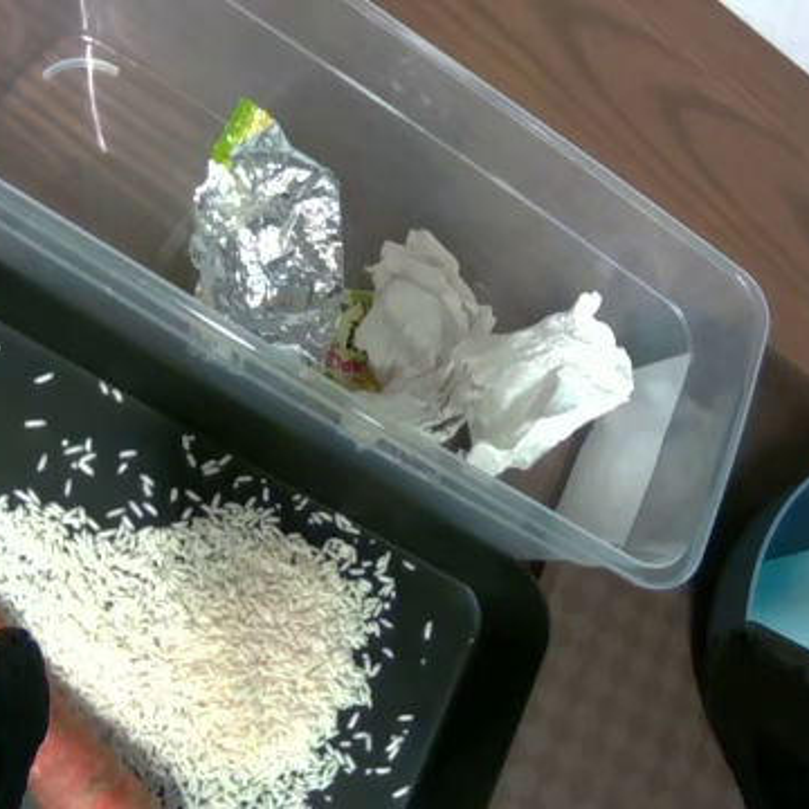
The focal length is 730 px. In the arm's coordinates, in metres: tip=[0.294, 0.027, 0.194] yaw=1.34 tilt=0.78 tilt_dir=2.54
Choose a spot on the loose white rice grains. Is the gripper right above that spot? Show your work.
Loose white rice grains: pixel (210, 630)
Where the gripper would land: (190, 620)
Gap right in the image ≈ 0.008 m
Gap up in the image ≈ -0.003 m
Image right, in the arm's axes = (cos(yaw), sin(yaw)) = (cos(1.34), sin(1.34)) = (0.229, 0.973)
Image up, in the arm's axes = (-sin(yaw), cos(yaw)) = (-0.973, 0.229)
Move = gap right × image right + gap up × image up = 0.008 × (0.229, 0.973) + (-0.003) × (-0.973, 0.229) = (0.005, 0.007) m
New position = tip + move = (0.294, 0.027) + (0.005, 0.007) = (0.299, 0.034) m
Length of the move = √(0.005² + 0.007²) = 0.009 m
Lined up (within 0.02 m)? 0.009 < 0.02, so yes
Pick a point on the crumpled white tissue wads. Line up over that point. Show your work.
Crumpled white tissue wads: pixel (502, 358)
Where the gripper would land: (190, 620)
Gap right in the image ≈ 0.106 m
Gap up in the image ≈ 0.099 m
Image right, in the arm's axes = (cos(yaw), sin(yaw)) = (cos(1.34), sin(1.34)) = (0.229, 0.973)
Image up, in the arm's axes = (-sin(yaw), cos(yaw)) = (-0.973, 0.229)
Move = gap right × image right + gap up × image up = 0.106 × (0.229, 0.973) + 0.099 × (-0.973, 0.229) = (-0.072, 0.126) m
New position = tip + move = (0.294, 0.027) + (-0.072, 0.126) = (0.222, 0.153) m
Length of the move = √((-0.072)² + 0.126²) = 0.145 m
Already lined up (within 0.02 m)? 0.145 ≥ 0.02, so no
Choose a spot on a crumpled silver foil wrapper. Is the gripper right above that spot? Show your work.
Crumpled silver foil wrapper: pixel (266, 237)
Where the gripper would land: (190, 620)
Gap right in the image ≈ 0.016 m
Gap up in the image ≈ 0.146 m
Image right, in the arm's axes = (cos(yaw), sin(yaw)) = (cos(1.34), sin(1.34)) = (0.229, 0.973)
Image up, in the arm's axes = (-sin(yaw), cos(yaw)) = (-0.973, 0.229)
Move = gap right × image right + gap up × image up = 0.016 × (0.229, 0.973) + 0.146 × (-0.973, 0.229) = (-0.138, 0.049) m
New position = tip + move = (0.294, 0.027) + (-0.138, 0.049) = (0.156, 0.076) m
Length of the move = √((-0.138)² + 0.049²) = 0.146 m
Lined up (within 0.02 m)? 0.146 ≥ 0.02, so no
